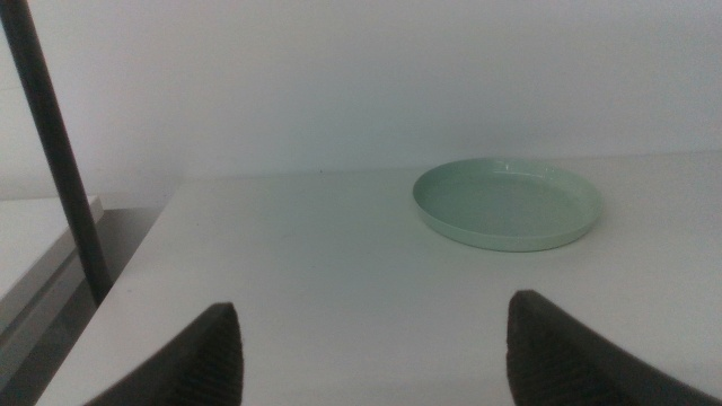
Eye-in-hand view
At what distance from the camera does the black pole appear?
[A] 152.5cm
[B] 16.6cm
[C] 34.8cm
[D] 72.8cm
-> [C]
From the wrist camera view, is the black pole on the gripper's left side?
[A] Yes
[B] No
-> [A]
vertical offset, wrist-cam image, gripper line to the black pole
[A] 6.1cm up
[B] 6.1cm down
-> [A]
